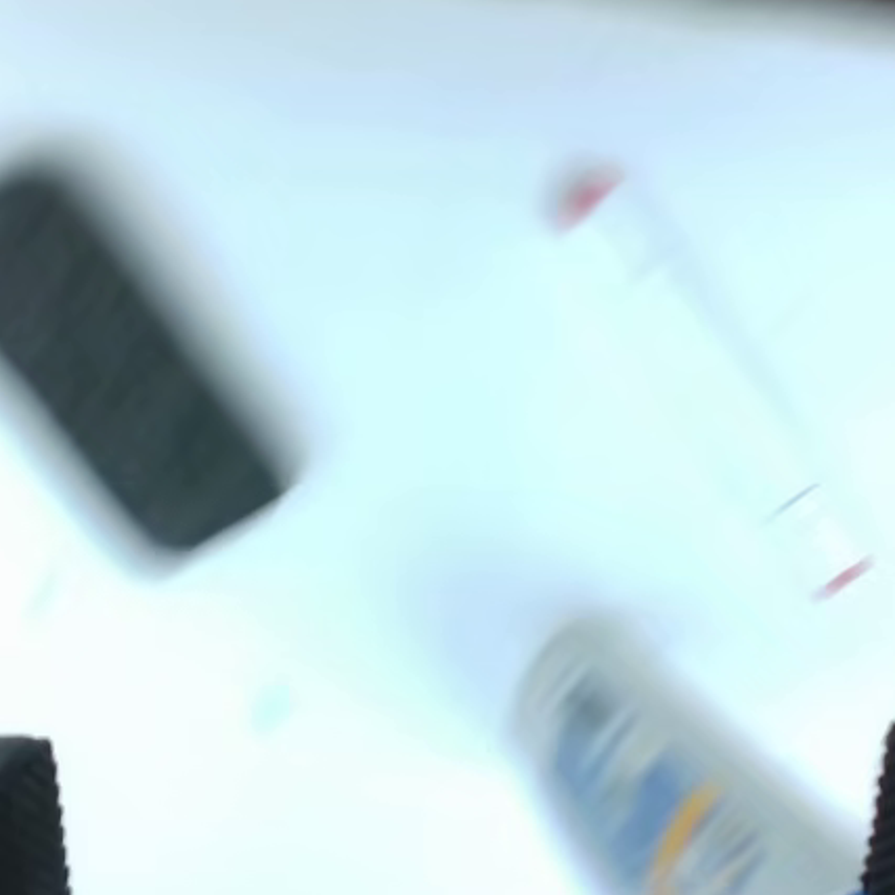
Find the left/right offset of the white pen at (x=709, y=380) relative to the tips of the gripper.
Right by 3.1 in.

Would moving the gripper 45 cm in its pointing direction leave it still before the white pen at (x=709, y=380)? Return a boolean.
False

